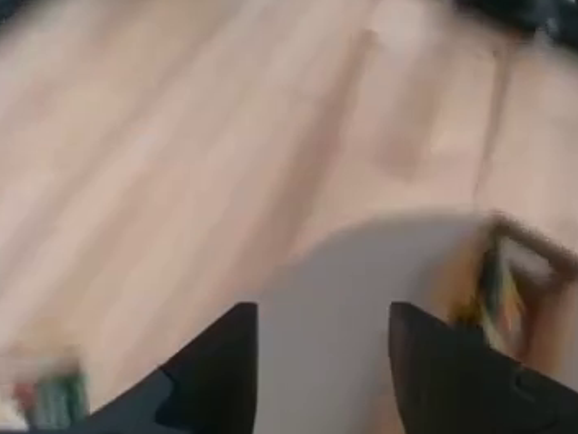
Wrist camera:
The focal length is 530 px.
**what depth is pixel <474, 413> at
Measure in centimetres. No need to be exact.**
7

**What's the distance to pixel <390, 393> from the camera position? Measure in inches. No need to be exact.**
13

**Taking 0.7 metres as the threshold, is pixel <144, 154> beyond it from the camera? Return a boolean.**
False

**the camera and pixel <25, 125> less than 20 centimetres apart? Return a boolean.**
False

